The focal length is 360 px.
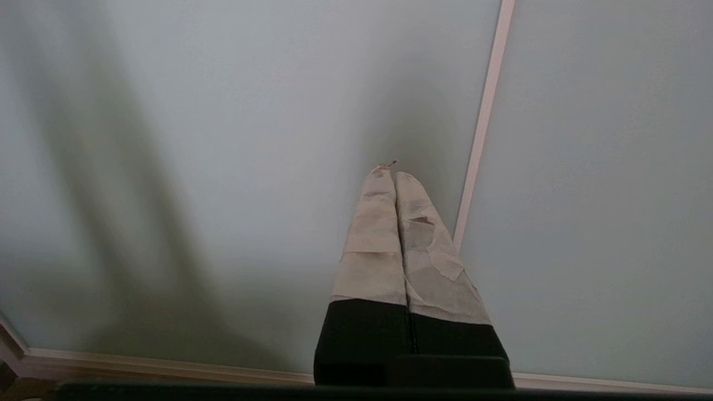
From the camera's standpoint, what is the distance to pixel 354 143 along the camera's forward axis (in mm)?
480

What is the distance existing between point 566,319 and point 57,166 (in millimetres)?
875

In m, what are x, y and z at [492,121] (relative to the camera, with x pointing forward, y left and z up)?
(0.450, -0.169, 0.102)

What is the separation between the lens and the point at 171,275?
0.65 m

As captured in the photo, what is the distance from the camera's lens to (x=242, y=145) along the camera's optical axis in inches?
19.51

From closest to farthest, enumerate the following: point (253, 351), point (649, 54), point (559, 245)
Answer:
point (649, 54) → point (559, 245) → point (253, 351)

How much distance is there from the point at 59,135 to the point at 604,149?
2.437 ft

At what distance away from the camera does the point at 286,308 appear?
2.230 ft

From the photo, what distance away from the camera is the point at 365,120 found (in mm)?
461

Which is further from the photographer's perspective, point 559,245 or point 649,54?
point 559,245

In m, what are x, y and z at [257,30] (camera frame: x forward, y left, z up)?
(0.412, 0.115, 0.197)

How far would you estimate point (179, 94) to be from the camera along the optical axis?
462mm

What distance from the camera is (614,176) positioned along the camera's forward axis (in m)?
0.48

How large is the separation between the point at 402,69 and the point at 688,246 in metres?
0.51

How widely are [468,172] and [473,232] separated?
0.349ft

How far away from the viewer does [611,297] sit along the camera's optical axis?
0.60 m

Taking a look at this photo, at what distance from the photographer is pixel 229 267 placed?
0.63m

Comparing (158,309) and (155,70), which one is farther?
(158,309)

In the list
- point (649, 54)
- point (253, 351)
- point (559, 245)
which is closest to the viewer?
point (649, 54)

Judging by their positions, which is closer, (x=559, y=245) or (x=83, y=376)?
(x=559, y=245)

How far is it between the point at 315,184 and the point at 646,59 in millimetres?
426

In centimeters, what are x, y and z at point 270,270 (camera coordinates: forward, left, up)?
(62.7, 15.1, -12.0)

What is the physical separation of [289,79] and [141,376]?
29.31 inches
